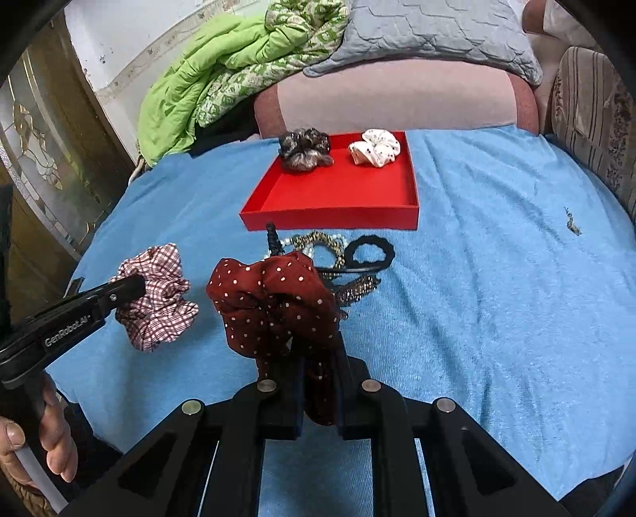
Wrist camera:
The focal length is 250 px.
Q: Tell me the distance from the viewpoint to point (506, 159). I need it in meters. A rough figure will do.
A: ~0.31 m
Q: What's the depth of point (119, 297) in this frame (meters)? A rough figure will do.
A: ~0.14 m
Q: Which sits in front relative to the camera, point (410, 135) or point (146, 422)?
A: Point (146, 422)
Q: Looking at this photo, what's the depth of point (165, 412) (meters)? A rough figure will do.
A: ~0.20 m
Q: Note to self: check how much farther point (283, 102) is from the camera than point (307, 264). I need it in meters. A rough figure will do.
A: ~0.41 m
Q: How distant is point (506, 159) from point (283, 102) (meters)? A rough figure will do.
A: ~0.53 m
